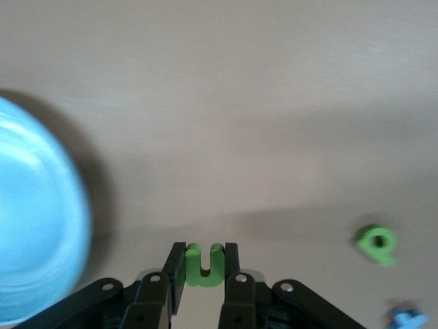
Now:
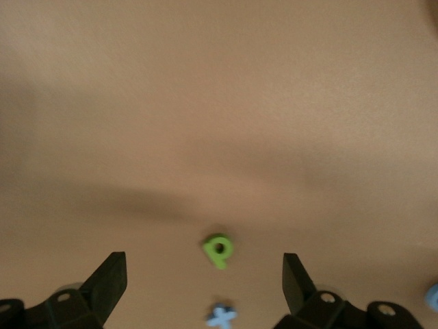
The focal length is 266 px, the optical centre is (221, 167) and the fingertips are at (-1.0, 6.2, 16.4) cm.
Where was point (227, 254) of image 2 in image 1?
[390, 246]
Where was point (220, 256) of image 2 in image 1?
[382, 250]
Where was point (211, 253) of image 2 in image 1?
[370, 249]
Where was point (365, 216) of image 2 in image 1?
out of view
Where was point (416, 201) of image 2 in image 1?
out of view
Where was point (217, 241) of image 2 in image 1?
[372, 234]
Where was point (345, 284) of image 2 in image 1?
out of view
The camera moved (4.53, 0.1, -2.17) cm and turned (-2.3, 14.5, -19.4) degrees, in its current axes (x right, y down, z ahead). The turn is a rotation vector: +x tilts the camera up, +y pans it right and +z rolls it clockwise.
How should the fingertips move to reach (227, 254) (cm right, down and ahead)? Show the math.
In image 1: (390, 246)
Lens distortion: small
Without the rotation = (390, 246) rotated by (2.3, -14.5, 19.4) degrees = (278, 262)
Shift in x = 278 - 227 = 51 px
Pixels from centre = 278 - 221 = 57 px
Depth = (focal length * move right - pixels from centre * move ahead) / shift = (266 * 4.53 - 57 * (-2.17)) / 51 = (1204.98 - (-123.69)) / 51 = 1328.67 / 51 = 26.1 cm
Right of the camera = (x - centre x) * depth / focal length = (227 - 221) * 26.1 / 266 = 0.6 cm
Down from the camera = (y - centre y) * depth / focal length = (254 - 167) * 26.1 / 266 = 8.5 cm
Offset = (right, down, depth) - fingertips = (0.6, 8.5, 26.1) - (-1.0, 6.2, 16.4) = (1.6, 2.3, 9.7) cm
Between the fingers? no
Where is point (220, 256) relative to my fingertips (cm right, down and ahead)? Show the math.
In image 1: (382, 250)
Lens distortion: small
Without the rotation = (382, 250) rotated by (2.3, -14.5, 19.4) degrees = (271, 264)
Shift in x = 271 - 220 = 51 px
Pixels from centre = 271 - 221 = 50 px
Depth = (focal length * move right - pixels from centre * move ahead) / shift = (266 * 4.53 - 50 * (-2.17)) / 51 = (1204.98 - (-108.5)) / 51 = 1313.48 / 51 = 25.8 cm
Right of the camera = (x - centre x) * depth / focal length = (220 - 221) * 25.8 / 266 = -0.1 cm
Down from the camera = (y - centre y) * depth / focal length = (256 - 167) * 25.8 / 266 = 8.6 cm
Offset = (right, down, depth) - fingertips = (-0.1, 8.6, 25.8) - (-1.0, 6.2, 16.4) = (0.9, 2.4, 9.4) cm
Between the fingers? no
